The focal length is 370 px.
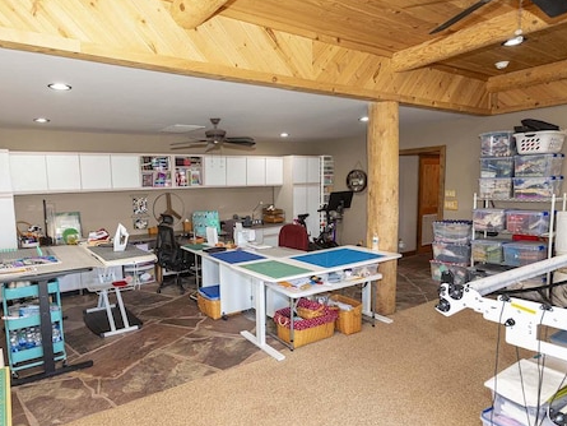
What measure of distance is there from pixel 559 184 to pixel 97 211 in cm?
649

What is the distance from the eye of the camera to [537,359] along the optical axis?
2.48 metres

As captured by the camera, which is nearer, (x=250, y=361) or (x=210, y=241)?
(x=250, y=361)

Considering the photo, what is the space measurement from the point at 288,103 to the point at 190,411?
10.4 feet

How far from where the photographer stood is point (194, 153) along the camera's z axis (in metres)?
6.38

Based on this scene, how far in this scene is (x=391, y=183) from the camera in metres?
4.21

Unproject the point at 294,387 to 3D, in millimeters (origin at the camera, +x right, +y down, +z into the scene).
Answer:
(74, 1349, 2852)

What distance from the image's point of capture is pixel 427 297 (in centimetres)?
506

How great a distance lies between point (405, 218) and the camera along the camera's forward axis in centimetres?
765

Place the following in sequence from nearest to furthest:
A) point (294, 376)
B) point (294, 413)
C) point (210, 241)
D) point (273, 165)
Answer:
point (294, 413) → point (294, 376) → point (210, 241) → point (273, 165)

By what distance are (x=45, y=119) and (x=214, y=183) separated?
2.90 meters

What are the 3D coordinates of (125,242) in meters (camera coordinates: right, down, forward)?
(-1.84, 0.35, 4.06)

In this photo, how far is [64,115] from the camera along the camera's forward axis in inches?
162

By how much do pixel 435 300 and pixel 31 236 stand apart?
5.58 metres

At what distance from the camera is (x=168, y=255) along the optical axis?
5.10 metres

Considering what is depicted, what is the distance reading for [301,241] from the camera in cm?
475

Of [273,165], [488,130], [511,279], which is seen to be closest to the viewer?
[511,279]

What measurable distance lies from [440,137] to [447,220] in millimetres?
1315

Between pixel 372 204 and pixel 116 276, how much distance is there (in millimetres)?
3224

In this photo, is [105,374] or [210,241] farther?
[210,241]

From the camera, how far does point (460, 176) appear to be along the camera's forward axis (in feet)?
19.8

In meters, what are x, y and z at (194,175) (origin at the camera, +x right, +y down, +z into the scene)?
(-1.59, -0.66, 6.32)

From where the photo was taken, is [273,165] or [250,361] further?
[273,165]
